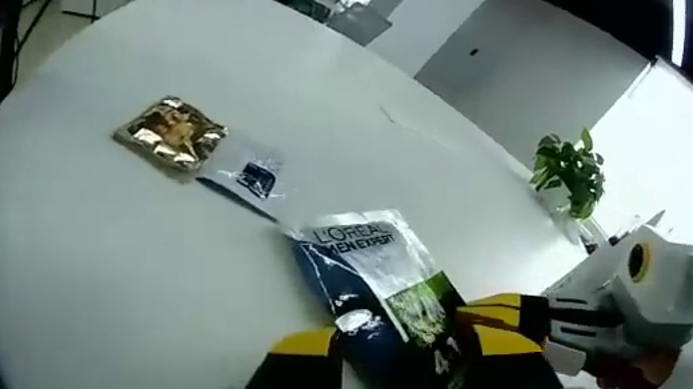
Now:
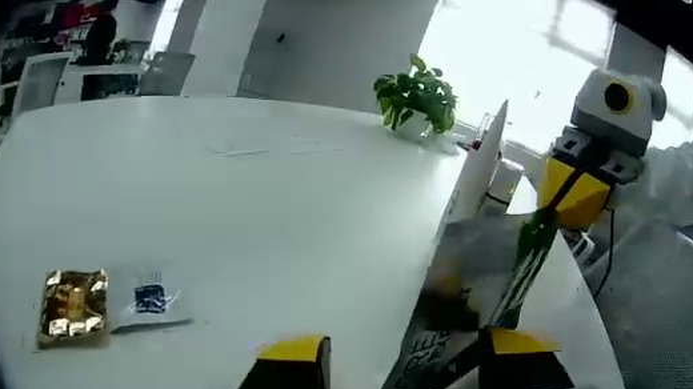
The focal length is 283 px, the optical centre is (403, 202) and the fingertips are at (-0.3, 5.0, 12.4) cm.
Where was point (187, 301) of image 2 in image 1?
[285, 204]
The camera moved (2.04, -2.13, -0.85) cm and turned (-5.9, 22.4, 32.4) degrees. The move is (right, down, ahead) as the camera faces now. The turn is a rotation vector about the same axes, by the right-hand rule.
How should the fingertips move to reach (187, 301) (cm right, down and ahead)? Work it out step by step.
In image 1: (285, 204)
Lens distortion: too large to triangulate
Depth ~ 13.0 cm
Right of the camera ~ -13.5 cm
Down from the camera ~ 6.2 cm
From the fingertips = (right, down, depth) - fingertips = (-13.5, 6.2, 13.0) - (-0.3, 5.0, 12.4) = (-13.2, 1.2, 0.6) cm
Between the fingers? no
